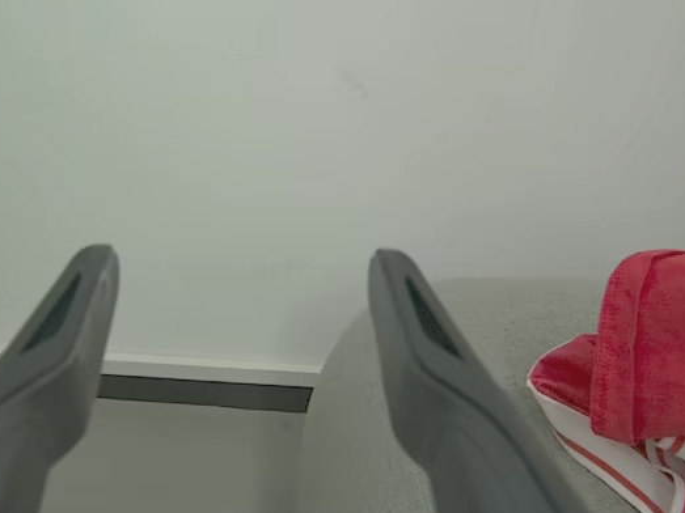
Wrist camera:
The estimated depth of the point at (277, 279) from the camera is 0.750 metres.
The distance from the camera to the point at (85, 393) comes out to 0.088 metres.
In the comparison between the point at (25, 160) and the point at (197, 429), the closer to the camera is the point at (25, 160).
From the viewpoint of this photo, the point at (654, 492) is 0.306 metres away.
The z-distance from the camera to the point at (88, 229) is 0.695 metres.
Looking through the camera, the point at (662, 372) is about 0.294 metres away.
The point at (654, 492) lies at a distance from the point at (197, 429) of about 0.586 metres.
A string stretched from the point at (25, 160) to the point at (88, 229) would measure 0.102 metres.
